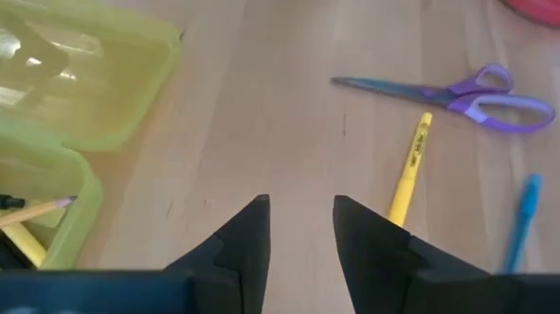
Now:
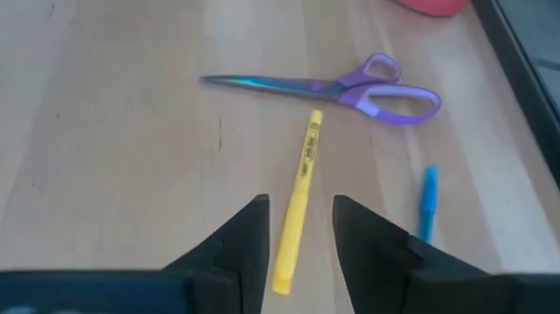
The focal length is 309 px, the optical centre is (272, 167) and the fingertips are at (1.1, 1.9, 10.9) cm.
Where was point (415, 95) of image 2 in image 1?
[525, 106]
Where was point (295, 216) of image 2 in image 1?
[401, 199]
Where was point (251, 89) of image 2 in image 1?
[372, 91]
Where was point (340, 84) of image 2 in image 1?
[451, 92]
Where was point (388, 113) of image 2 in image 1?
[495, 121]
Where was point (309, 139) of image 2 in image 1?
[419, 136]
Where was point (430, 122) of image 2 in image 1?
[539, 132]
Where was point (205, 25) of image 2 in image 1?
[335, 32]
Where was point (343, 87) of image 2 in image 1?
[453, 94]
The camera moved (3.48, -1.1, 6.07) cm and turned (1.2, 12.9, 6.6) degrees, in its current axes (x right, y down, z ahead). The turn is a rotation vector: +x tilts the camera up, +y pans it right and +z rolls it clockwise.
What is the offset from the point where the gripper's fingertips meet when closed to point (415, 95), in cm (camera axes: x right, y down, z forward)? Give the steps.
Same point in image 1: (525, 106)
Lens distortion: small
With the camera's turn undone = (525, 106) rotated by (-1.2, -12.9, -6.6) degrees = (418, 99)
Parallax in y = 99 - 95 = 4 px, too small to triangulate
Depth ≈ 28.4 cm
Right of the camera ≈ 13.3 cm
Down from the camera ≈ -6.6 cm
Offset = (right, down, depth) - fingertips = (13.3, -6.6, 28.4) - (1.1, 1.9, 10.9) = (12.2, -8.5, 17.5) cm
Is that point where the fingertips would close? no
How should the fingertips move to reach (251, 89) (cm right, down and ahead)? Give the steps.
Same point in image 1: (372, 91)
Lens distortion: small
With the camera's turn undone = (372, 91) rotated by (-1.2, -12.9, -6.6) degrees = (291, 94)
Parallax in x = 291 - 251 = 40 px
Pixels from centre = 291 - 272 = 19 px
Depth = (focal length · move right - pixels from centre · move ahead) / parallax = (309 · 3.48 - 19 · 6.07) / 40 = (1075.32 - 115.33) / 40 = 959.99 / 40 = 24.0 cm
Right of the camera = (x - centre x) · depth / focal length = (251 - 272) · 24.0 / 309 = -1.6 cm
Down from the camera = (y - centre y) · depth / focal length = (89 - 167) · 24.0 / 309 = -6.1 cm
Offset = (right, down, depth) - fingertips = (-1.6, -6.1, 24.0) - (1.1, 1.9, 10.9) = (-2.7, -8.0, 13.1) cm
Is that point where the fingertips would close? no
